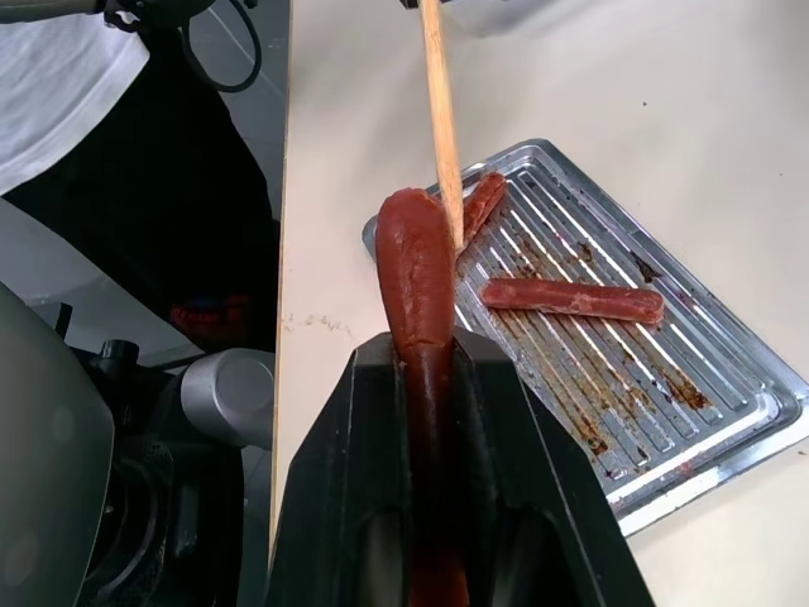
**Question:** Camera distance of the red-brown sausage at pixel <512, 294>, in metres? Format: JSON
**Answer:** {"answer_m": 0.262}

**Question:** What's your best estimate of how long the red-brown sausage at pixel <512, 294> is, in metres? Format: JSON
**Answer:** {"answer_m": 0.089}

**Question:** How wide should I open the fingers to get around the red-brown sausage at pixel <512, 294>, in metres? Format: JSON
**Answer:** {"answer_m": 0.015}

